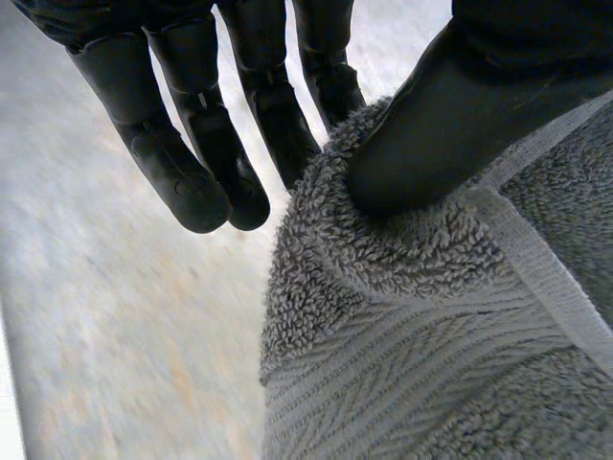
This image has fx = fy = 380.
Input: How far is pixel (163, 345) located from pixel (87, 305) (meters)? Return JSON.
Output: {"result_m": 0.150}
Input: What's the camera's distance to pixel (2, 288) (meters)? Return JSON.
Output: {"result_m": 0.621}
Input: So how far is pixel (153, 261) from pixel (189, 427) (meters)? Return JSON.
Output: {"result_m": 0.273}
